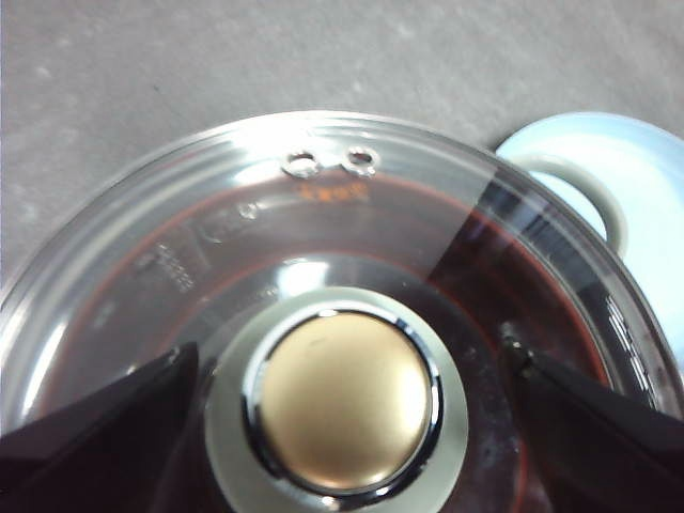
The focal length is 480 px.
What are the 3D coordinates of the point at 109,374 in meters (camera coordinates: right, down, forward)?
(-0.094, 0.046, 0.192)

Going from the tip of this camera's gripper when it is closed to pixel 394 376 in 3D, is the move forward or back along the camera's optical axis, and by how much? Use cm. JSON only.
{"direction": "back", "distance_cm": 1.9}

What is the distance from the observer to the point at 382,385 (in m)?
0.113

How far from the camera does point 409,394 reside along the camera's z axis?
0.366ft

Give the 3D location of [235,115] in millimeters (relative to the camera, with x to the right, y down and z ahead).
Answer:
(-88, -108, 373)

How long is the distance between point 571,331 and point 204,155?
0.161 meters

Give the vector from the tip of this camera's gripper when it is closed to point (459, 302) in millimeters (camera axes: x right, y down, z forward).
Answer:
(47, -7, 78)

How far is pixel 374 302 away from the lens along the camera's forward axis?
0.125 m

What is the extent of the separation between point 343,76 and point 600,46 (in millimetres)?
230

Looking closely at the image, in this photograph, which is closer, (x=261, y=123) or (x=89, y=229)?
(x=89, y=229)

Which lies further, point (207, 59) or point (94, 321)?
point (207, 59)

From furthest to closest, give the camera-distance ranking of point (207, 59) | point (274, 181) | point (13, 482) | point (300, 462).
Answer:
point (207, 59) → point (274, 181) → point (300, 462) → point (13, 482)

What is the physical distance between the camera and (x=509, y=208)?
19.9 centimetres

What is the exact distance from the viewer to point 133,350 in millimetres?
198

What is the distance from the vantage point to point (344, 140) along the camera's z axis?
0.684 ft

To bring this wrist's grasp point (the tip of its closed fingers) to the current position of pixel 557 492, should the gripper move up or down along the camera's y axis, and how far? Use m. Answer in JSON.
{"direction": "down", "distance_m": 0.023}

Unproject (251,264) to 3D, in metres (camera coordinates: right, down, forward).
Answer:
(-0.044, 0.003, 0.216)

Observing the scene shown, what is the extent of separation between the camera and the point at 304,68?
0.397 m

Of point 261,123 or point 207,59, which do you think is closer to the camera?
point 261,123

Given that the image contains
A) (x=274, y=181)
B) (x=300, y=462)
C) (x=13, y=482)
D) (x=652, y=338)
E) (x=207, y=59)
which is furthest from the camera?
(x=207, y=59)

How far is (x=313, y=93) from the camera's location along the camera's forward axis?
388 mm

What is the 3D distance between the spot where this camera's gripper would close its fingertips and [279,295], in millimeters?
88

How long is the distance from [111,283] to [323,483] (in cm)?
13.0

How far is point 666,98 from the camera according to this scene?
0.409 m

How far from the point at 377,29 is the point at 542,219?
11.61 inches

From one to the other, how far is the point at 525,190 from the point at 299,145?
0.095 meters
